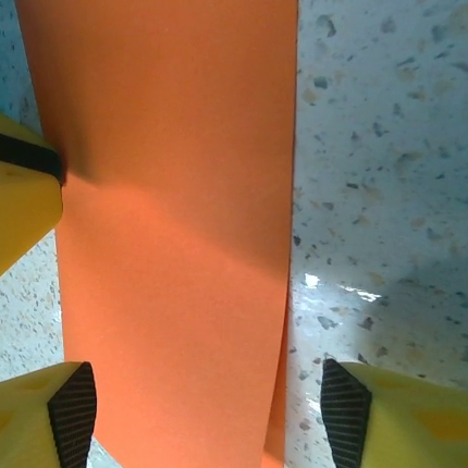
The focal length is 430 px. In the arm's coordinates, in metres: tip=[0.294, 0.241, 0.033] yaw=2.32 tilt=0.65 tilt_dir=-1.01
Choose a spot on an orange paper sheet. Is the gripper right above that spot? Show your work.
Orange paper sheet: at (161, 59)
Spot straight below the gripper: (268, 327)
Gap right in the image ~ -0.033 m
Gap up in the image ~ 0.067 m
Image right, in the arm's axes = (cos(yaw), sin(yaw)) = (cos(2.32), sin(2.32)) = (-0.681, 0.732)
Image up, in the arm's axes = (-sin(yaw), cos(yaw)) = (-0.732, -0.681)
Move = gap right * image right + gap up * image up = -0.033 * (-0.681, 0.732) + 0.067 * (-0.732, -0.681) = (-0.027, -0.070) m
New position = tip + move = (0.294, 0.241) + (-0.027, -0.070) = (0.267, 0.171) m
Length of the move = sqrt((-0.027)**2 + (-0.070)**2) = 0.075 m
Lined up (within 0.02 m)? 0.075 >= 0.02, so no
